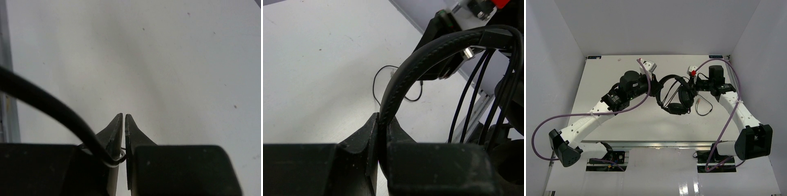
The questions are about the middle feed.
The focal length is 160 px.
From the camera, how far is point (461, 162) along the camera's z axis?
3.0cm

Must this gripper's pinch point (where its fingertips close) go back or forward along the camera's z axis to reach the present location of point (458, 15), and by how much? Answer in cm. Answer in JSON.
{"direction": "forward", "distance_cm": 3.5}

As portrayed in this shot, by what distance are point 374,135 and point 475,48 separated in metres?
0.218

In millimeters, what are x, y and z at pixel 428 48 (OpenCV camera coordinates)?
(24, -33, 103)

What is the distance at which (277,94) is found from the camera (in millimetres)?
412

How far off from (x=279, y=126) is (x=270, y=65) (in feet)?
0.575

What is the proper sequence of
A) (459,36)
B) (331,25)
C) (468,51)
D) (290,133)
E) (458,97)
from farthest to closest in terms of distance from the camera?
(458,97) > (331,25) > (290,133) > (468,51) > (459,36)

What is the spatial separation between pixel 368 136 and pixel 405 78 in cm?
4.3

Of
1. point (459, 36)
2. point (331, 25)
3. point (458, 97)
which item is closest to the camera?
point (459, 36)

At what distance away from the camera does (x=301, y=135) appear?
0.395 m

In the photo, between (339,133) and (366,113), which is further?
(366,113)

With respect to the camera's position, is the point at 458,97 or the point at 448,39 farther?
the point at 458,97

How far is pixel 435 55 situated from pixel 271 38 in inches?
21.39

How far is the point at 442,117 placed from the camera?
54.6cm

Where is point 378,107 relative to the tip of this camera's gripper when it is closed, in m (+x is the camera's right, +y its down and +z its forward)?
(-0.031, 0.006, 0.338)

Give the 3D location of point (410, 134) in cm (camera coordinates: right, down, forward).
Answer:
(6.2, 10.7, 48.6)

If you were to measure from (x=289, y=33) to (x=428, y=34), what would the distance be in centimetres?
46.2

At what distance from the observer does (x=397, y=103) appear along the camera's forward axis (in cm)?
10.9

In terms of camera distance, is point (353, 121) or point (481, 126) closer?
point (353, 121)

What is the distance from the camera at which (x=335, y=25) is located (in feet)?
1.803

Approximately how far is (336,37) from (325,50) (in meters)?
0.067

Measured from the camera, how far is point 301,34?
1.634 feet

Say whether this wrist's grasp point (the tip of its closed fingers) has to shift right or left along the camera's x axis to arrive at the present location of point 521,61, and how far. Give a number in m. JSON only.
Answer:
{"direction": "right", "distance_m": 0.095}

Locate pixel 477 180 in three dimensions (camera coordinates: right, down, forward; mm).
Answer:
(15, 14, 28)

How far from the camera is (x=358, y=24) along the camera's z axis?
584 millimetres

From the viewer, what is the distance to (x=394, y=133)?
3.66 inches

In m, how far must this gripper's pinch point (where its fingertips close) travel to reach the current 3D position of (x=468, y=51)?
0.146
